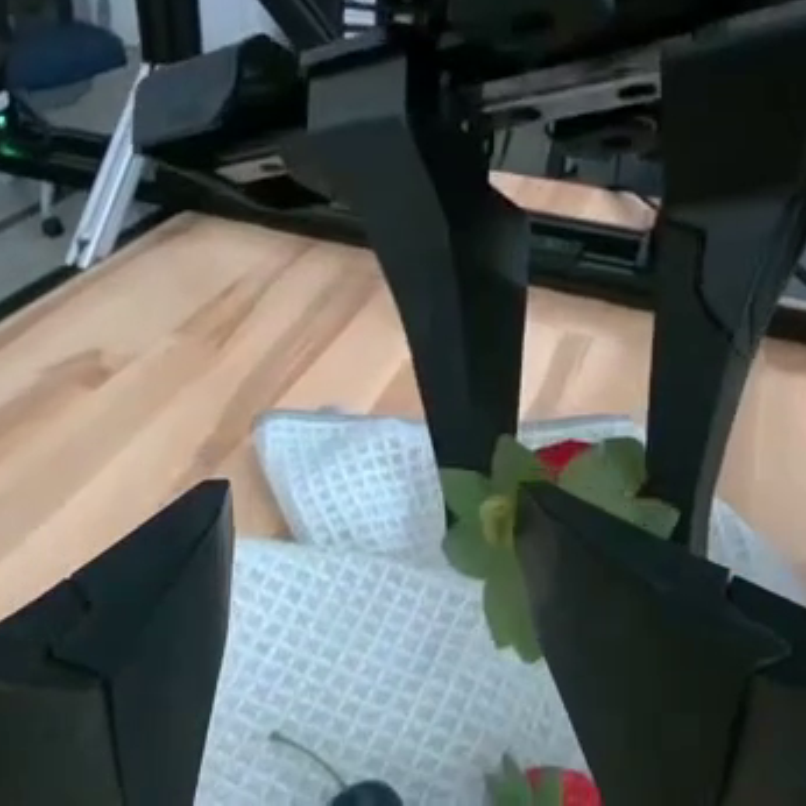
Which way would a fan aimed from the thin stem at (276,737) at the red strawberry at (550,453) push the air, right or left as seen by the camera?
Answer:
right
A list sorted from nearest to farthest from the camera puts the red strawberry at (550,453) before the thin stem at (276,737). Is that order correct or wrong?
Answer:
correct
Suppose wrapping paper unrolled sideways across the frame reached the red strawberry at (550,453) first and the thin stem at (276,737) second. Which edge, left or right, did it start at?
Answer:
right
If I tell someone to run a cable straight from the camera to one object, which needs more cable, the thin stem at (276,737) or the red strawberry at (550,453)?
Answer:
the thin stem
